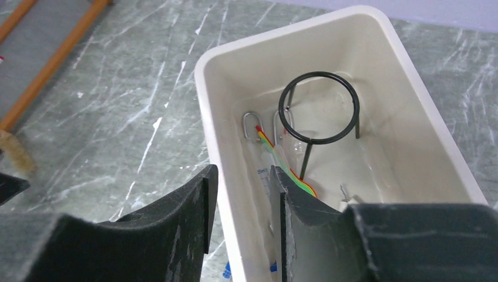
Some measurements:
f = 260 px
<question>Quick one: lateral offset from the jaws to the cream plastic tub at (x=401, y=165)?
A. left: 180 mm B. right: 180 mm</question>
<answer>B</answer>
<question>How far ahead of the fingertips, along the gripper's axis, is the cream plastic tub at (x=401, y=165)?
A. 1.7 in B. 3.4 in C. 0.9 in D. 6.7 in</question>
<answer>B</answer>
